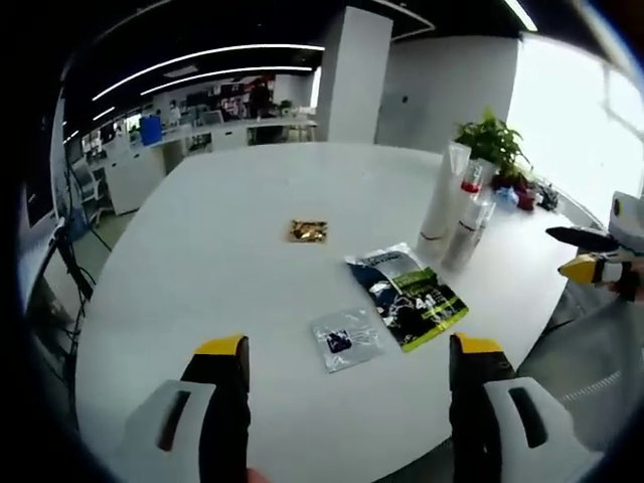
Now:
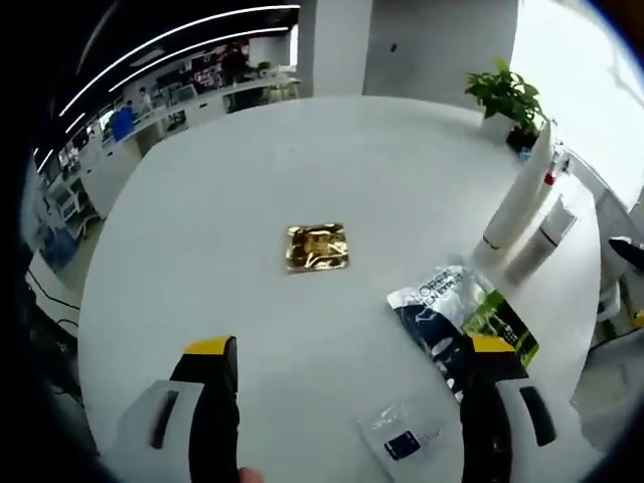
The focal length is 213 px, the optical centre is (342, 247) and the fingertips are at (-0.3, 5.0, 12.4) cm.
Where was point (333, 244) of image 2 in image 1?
[318, 231]
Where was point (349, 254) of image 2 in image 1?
[327, 237]
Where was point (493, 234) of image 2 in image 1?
[425, 229]
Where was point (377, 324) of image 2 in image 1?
[336, 270]
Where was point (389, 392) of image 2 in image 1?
[334, 307]
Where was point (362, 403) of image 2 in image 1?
[315, 311]
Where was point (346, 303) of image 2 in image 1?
[319, 259]
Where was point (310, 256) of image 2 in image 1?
[302, 235]
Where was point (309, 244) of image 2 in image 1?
[303, 229]
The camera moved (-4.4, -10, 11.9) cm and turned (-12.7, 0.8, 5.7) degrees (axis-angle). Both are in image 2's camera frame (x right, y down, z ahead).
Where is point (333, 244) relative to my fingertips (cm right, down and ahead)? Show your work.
Same point in image 1: (318, 231)
Lens distortion: small
Without the rotation = (318, 231) rotated by (12.7, -0.8, -5.7) degrees = (310, 185)
Parallax in y = 185 − 244 = -59 px
Pixels from centre = 185 − 247 = -62 px
Depth = (focal length × move down − pixels from centre × move ahead) ÷ parallax = (213 × (-10) − (-62) × 11.9) ÷ (-59) = (-2130 − (-737.8)) ÷ (-59) = -1392.2 ÷ (-59) = 23.6 cm
Right of the camera = (x − centre x) × depth ÷ focal length = (333 − 342) × 23.6 ÷ 213 = -1.0 cm
Down from the camera = (y − centre y) × depth ÷ focal length = (244 − 247) × 23.6 ÷ 213 = -0.3 cm
Offset = (right, down, depth) − fingertips = (-1.0, -0.3, 23.6) − (-0.3, 5.0, 12.4) = (-0.7, -5.3, 11.2) cm
Between the fingers? no
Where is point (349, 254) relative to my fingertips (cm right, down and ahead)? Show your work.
Same point in image 1: (327, 237)
Lens distortion: small
Without the rotation = (327, 237) rotated by (12.7, -0.8, -5.7) degrees = (320, 190)
Parallax in y = 190 − 254 = -64 px
Pixels from centre = 190 − 247 = -57 px
Depth = (focal length × move down − pixels from centre × move ahead) ÷ parallax = (213 × (-10) − (-57) × 11.9) ÷ (-64) = (-2130 − (-678.3)) ÷ (-64) = -1451.7 ÷ (-64) = 22.7 cm
Right of the camera = (x − centre x) × depth ÷ focal length = (349 − 342) × 22.7 ÷ 213 = 0.7 cm
Down from the camera = (y − centre y) × depth ÷ focal length = (254 − 247) × 22.7 ÷ 213 = 0.7 cm
Offset = (right, down, depth) − fingertips = (0.7, 0.7, 22.7) − (-0.3, 5.0, 12.4) = (1.0, -4.3, 10.3) cm
Between the fingers? no
